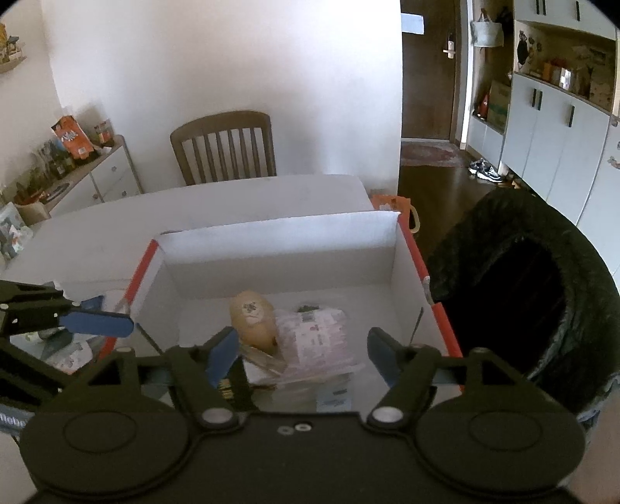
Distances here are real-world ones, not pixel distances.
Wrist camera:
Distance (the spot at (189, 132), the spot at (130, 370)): 1235 mm.
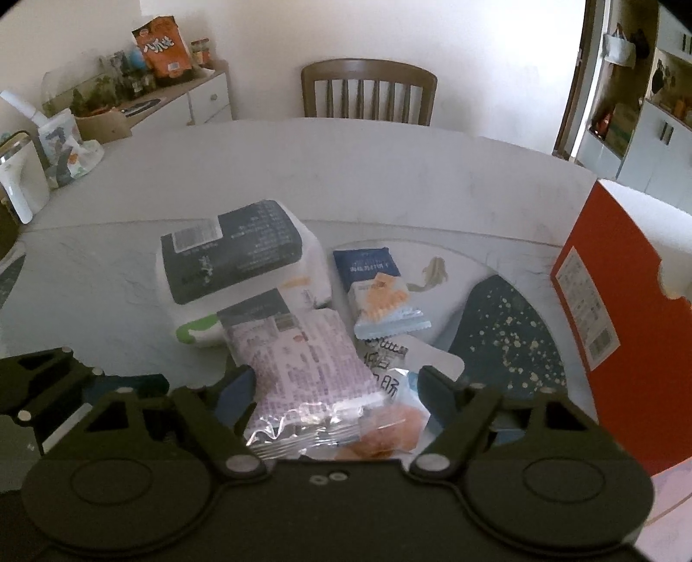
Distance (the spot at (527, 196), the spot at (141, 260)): 454 mm.
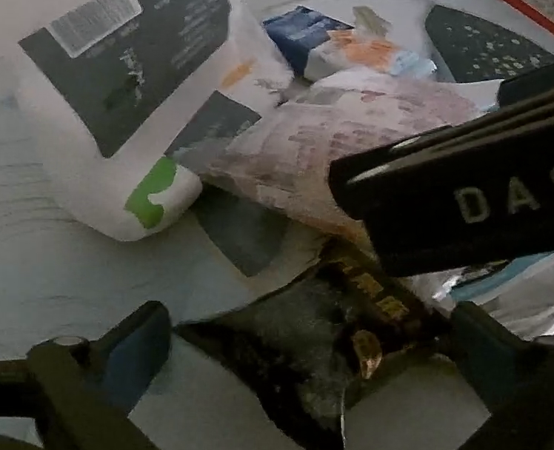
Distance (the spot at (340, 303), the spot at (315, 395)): 28 mm.
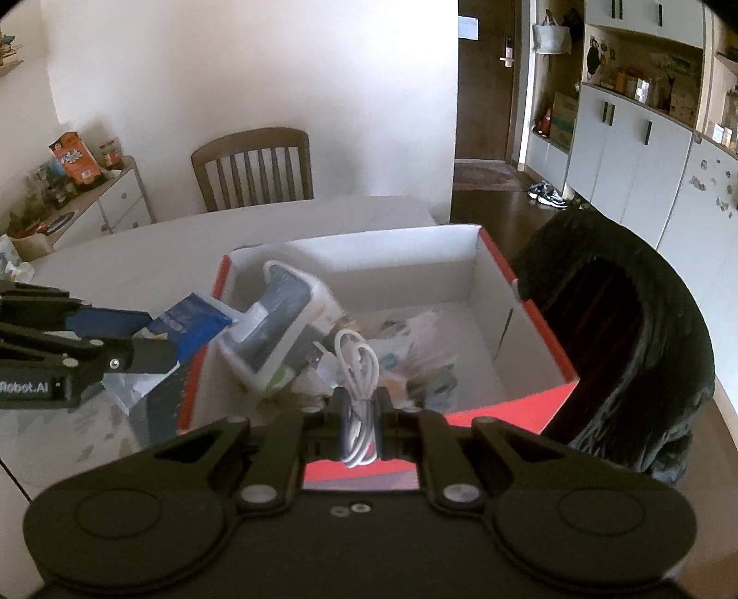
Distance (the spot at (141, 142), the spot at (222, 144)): 372 mm.
